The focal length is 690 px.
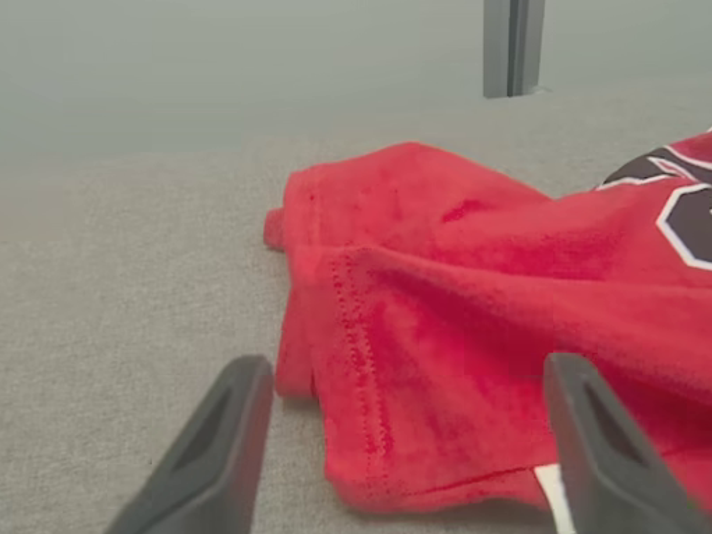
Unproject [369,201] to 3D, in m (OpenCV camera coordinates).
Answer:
(0.006, -0.024, 0.264)

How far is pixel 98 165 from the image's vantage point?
0.433 m

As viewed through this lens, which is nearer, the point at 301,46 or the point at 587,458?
the point at 587,458

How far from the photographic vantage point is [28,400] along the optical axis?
0.248 metres

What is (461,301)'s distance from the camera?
192 millimetres

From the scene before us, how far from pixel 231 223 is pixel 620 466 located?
0.906ft

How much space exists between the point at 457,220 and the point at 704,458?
0.346 feet

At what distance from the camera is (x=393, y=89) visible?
0.733m

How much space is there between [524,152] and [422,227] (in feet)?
0.486

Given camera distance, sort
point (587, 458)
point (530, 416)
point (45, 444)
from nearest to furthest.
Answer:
point (587, 458) → point (530, 416) → point (45, 444)

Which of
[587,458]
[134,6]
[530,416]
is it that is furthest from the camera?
[134,6]

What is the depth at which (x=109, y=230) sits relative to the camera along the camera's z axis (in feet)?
1.140

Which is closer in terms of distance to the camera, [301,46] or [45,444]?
[45,444]

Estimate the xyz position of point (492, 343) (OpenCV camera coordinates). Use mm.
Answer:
(39, 22, 192)

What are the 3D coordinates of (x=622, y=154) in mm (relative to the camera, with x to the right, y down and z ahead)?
(137, -58, 345)

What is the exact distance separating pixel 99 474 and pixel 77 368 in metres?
0.055

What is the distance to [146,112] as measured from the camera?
692 mm

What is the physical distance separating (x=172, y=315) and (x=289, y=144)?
176mm

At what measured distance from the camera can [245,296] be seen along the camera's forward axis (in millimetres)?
281

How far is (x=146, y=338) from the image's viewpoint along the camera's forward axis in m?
0.267

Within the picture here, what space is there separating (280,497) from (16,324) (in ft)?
0.494

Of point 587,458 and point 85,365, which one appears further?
point 85,365

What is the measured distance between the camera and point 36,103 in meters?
0.666
